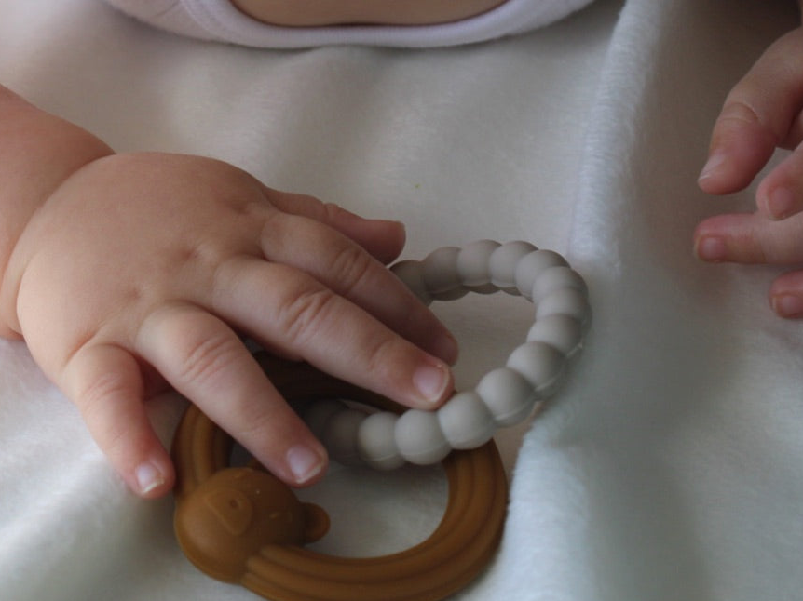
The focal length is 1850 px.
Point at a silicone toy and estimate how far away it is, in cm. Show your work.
Location: (384, 438)
Opposite edges: (222, 579), (586, 287)
Size in pixels = sqrt((586 - 222)**2 + (579 - 287)**2) = 467 px
Real size ~ 10.1 cm
Distance = focal length * real size / size in pixels = 1850 * 10.1 / 467 = 40.0 cm
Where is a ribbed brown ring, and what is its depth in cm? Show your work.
Location: (328, 571)
Opposite edges: (178, 489), (492, 554)
Size in pixels = sqrt((492 - 178)**2 + (554 - 489)**2) = 321 px
Real size ~ 6.7 cm
Distance = focal length * real size / size in pixels = 1850 * 6.7 / 321 = 38.6 cm
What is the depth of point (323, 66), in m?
0.559
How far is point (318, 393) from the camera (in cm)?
43.0
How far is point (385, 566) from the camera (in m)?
0.384
